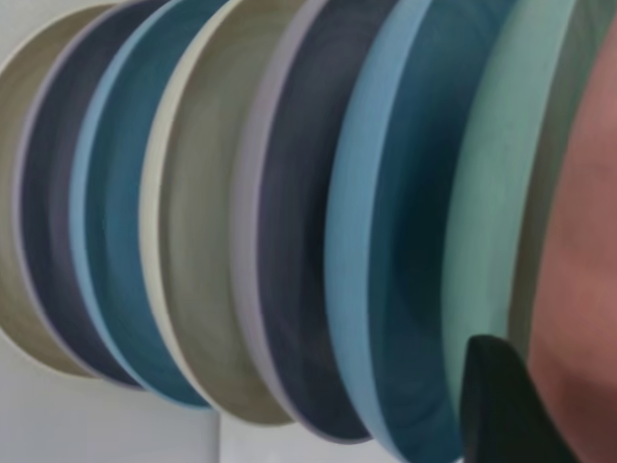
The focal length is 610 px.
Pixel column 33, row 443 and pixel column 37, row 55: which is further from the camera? pixel column 33, row 443
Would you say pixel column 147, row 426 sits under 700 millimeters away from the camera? yes
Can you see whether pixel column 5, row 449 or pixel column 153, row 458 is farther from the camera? pixel column 153, row 458
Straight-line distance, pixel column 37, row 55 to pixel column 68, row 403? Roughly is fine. 225 millimeters
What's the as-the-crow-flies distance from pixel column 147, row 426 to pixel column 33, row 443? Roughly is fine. 84 millimeters
